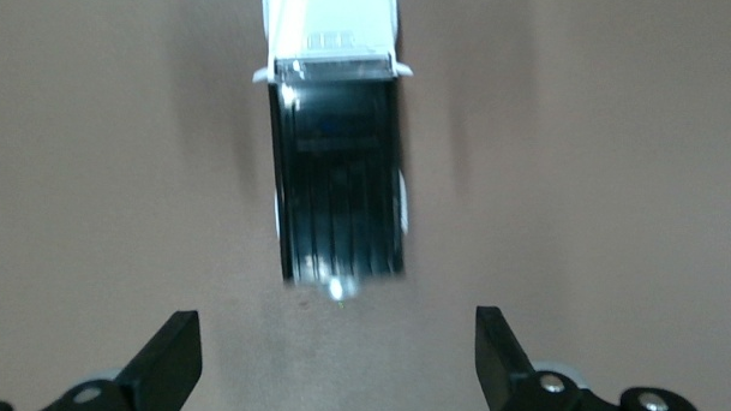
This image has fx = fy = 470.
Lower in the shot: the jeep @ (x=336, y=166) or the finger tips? The finger tips.
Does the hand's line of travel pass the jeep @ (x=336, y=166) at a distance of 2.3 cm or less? No.
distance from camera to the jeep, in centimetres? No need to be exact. 17 cm.
